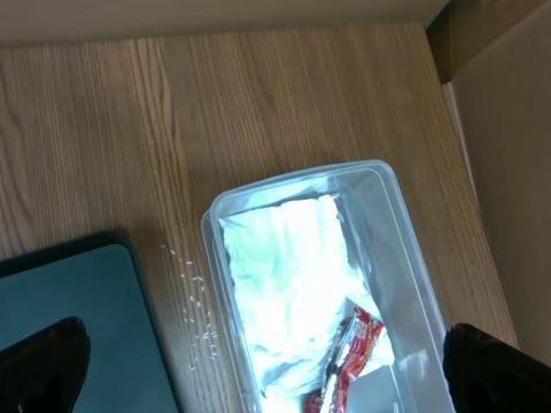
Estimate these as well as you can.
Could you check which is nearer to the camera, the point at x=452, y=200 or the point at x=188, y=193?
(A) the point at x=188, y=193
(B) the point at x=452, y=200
A
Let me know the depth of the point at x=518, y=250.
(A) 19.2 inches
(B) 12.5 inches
A
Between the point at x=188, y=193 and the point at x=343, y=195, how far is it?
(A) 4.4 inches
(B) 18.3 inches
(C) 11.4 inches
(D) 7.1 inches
D
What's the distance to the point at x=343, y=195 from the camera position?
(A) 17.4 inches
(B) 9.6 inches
A
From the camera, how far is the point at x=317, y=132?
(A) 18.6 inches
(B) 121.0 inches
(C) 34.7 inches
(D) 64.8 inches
A
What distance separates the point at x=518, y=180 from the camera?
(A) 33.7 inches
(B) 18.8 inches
B
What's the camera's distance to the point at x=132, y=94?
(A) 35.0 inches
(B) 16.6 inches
B
